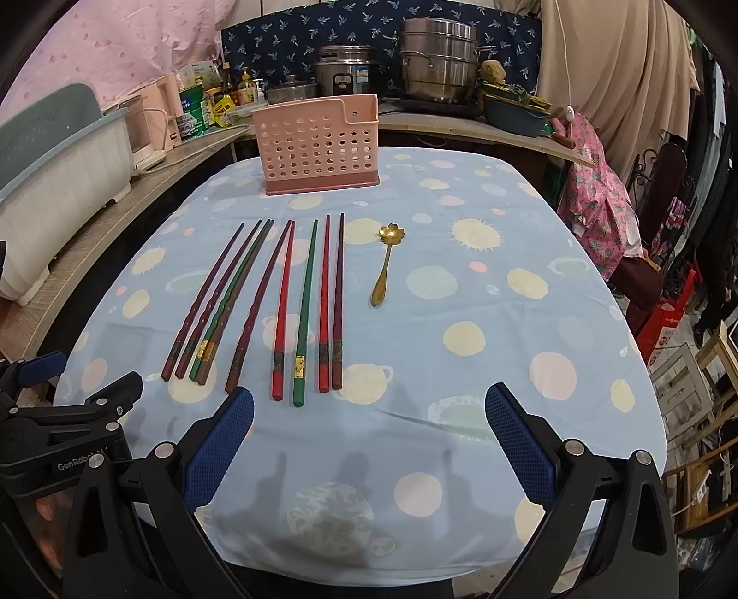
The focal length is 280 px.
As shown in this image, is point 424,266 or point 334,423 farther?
point 424,266

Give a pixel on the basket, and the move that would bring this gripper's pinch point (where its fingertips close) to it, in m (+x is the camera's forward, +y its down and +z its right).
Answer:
(318, 148), offset (0.241, -0.276, -0.078)

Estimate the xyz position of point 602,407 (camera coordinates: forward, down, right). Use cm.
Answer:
(17.2, 8.3, 19.5)

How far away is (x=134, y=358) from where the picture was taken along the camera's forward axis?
0.709 feet

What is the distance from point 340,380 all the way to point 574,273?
29.4cm

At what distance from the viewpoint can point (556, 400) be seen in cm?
18.3

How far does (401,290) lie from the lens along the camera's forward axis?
267 millimetres

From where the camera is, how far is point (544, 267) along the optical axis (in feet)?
0.94

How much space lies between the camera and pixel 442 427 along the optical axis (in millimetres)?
179

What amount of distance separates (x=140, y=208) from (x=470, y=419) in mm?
542

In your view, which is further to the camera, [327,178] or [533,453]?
[327,178]

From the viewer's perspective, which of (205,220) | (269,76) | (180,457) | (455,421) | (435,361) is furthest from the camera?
(269,76)

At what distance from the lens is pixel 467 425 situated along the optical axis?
0.584ft

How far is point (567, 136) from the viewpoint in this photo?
79.1 cm

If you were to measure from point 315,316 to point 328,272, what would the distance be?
5.7 cm

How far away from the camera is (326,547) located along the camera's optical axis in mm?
126

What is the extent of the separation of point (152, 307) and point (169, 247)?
128mm

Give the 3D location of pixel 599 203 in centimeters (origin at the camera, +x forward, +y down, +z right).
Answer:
(70.5, -36.9, 79.7)
